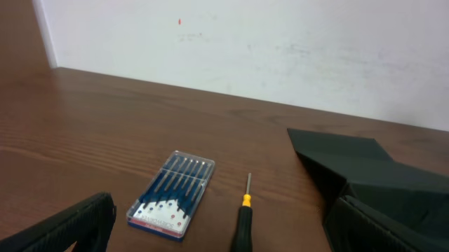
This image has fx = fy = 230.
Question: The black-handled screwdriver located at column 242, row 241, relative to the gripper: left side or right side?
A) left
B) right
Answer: B) right

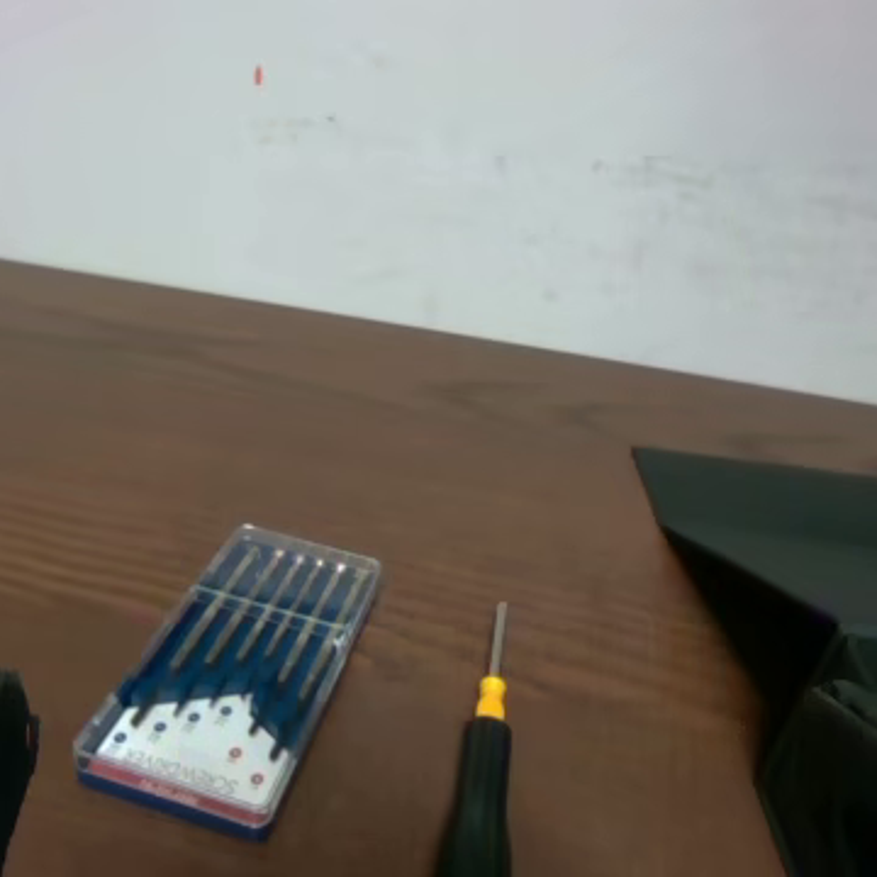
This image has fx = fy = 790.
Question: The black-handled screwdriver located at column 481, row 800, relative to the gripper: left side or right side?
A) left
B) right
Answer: B) right

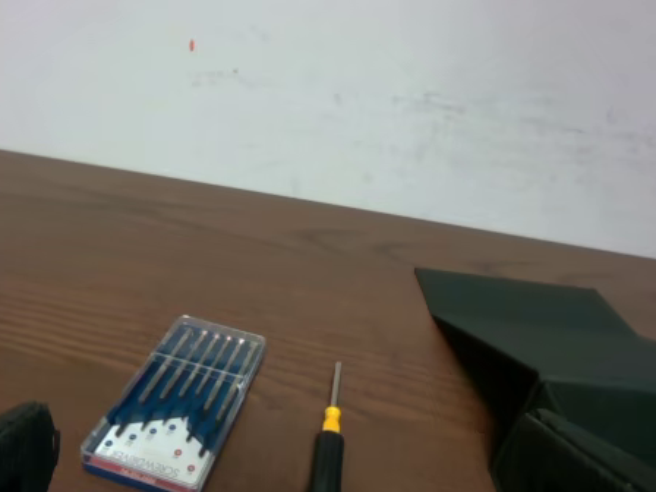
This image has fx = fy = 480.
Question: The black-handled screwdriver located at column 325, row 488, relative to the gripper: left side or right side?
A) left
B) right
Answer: B) right

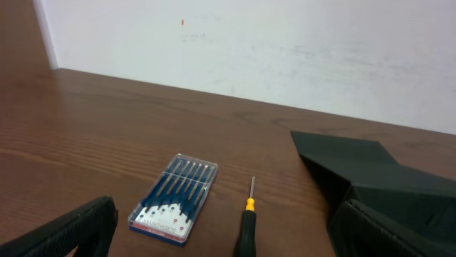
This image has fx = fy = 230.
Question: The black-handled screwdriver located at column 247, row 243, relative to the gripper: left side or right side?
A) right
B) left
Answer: A) right

